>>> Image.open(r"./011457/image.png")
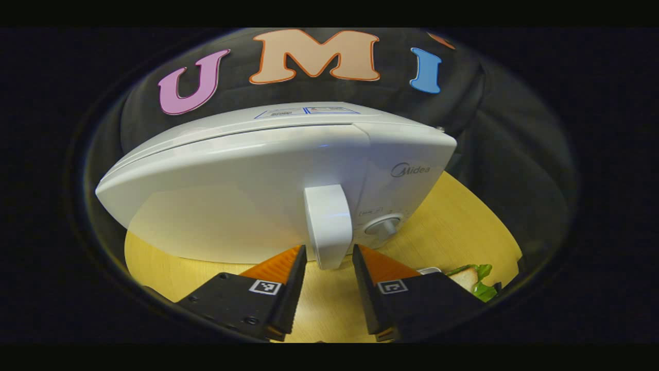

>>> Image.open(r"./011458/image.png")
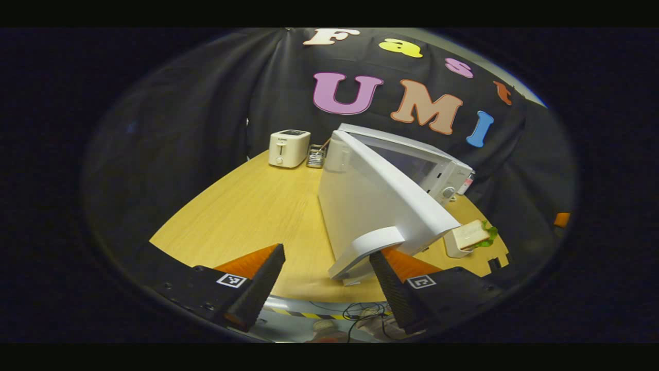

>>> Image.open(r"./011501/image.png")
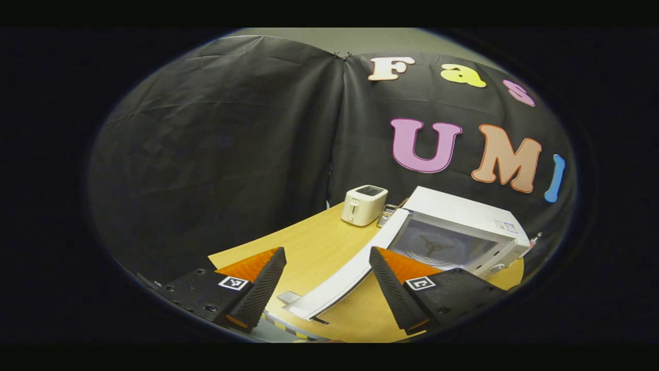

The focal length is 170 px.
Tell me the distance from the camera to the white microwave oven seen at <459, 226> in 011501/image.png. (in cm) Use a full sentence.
The distance from the camera to the white microwave oven seen at <459, 226> in 011501/image.png is 26.2cm.
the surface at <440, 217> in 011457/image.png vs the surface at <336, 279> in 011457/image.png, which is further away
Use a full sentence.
Between the surface at <440, 217> in 011457/image.png and the surface at <336, 279> in 011457/image.png, the one lying at greater depth is the surface at <440, 217> in 011457/image.png.
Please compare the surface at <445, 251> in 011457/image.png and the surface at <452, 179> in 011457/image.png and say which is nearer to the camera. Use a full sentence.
Measured from the camera, the closer of the surface at <445, 251> in 011457/image.png and the surface at <452, 179> in 011457/image.png is the surface at <445, 251> in 011457/image.png.
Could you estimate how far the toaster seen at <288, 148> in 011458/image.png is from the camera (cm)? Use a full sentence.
The camera sees the toaster seen at <288, 148> in 011458/image.png at a depth of 59.5cm.
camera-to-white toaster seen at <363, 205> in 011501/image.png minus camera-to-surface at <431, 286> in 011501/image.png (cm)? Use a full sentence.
Relative to the surface at <431, 286> in 011501/image.png, the white toaster seen at <363, 205> in 011501/image.png is further back by 55.5cm.
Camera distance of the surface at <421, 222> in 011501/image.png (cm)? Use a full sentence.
Measured from the camera, the surface at <421, 222> in 011501/image.png is 32.4cm away.
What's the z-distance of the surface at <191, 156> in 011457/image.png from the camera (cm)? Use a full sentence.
The estimated depth of the surface at <191, 156> in 011457/image.png from the camera is 7.0cm.
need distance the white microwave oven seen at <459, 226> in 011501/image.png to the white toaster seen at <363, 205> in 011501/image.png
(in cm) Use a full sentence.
The actual distance between the white microwave oven seen at <459, 226> in 011501/image.png and the white toaster seen at <363, 205> in 011501/image.png is close to 38.4cm.
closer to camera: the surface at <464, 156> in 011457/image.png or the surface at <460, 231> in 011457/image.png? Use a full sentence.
Of the surface at <464, 156> in 011457/image.png and the surface at <460, 231> in 011457/image.png, the one in front from the camera's view is the surface at <460, 231> in 011457/image.png.
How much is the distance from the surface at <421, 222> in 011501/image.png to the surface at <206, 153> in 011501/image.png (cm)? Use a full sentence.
The actual distance between the surface at <421, 222> in 011501/image.png and the surface at <206, 153> in 011501/image.png is close to 71.1cm.
